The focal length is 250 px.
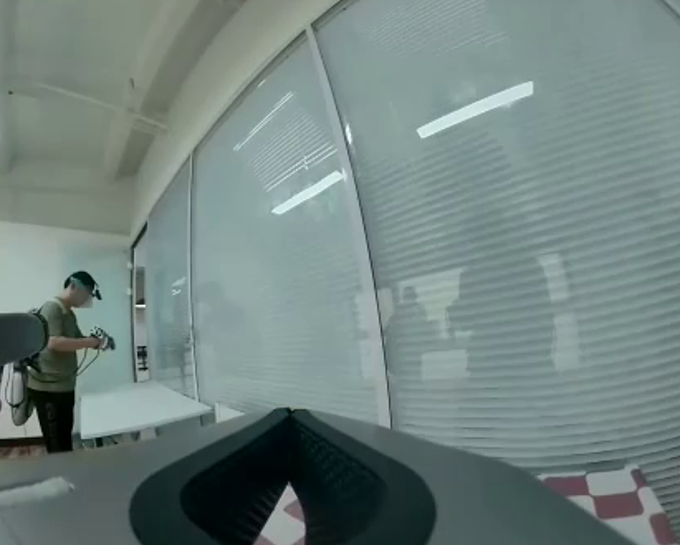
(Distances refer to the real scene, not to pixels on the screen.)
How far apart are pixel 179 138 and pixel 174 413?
6.468 feet

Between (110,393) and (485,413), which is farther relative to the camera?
(110,393)

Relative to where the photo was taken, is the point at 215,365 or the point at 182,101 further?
the point at 182,101

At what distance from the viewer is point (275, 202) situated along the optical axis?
86.4 centimetres

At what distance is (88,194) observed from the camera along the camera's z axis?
225.9 centimetres

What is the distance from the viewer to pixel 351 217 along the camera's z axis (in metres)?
0.668

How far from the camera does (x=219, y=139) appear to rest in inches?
47.17

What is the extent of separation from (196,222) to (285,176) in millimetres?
746

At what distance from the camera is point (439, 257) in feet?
1.773

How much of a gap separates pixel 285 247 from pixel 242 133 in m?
0.693

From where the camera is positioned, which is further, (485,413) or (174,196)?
(174,196)

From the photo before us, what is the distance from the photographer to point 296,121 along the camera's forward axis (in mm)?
838

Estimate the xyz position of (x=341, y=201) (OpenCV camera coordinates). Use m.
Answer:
(0.007, -0.200, 0.700)

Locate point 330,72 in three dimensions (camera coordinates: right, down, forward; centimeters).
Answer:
(-1.2, -71.0, 77.0)

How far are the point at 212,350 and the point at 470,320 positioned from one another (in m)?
1.064

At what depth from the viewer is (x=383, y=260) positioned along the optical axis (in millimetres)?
617

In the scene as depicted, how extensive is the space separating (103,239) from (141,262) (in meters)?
0.586

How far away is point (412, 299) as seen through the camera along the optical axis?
1.856 feet

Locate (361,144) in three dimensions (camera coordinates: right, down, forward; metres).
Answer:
(0.067, -0.358, 0.678)

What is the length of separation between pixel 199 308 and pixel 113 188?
3024 millimetres

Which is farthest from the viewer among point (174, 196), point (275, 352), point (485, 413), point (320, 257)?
point (174, 196)

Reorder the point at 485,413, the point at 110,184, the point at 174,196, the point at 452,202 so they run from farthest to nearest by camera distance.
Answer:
the point at 110,184
the point at 174,196
the point at 452,202
the point at 485,413

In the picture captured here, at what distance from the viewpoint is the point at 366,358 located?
614 millimetres
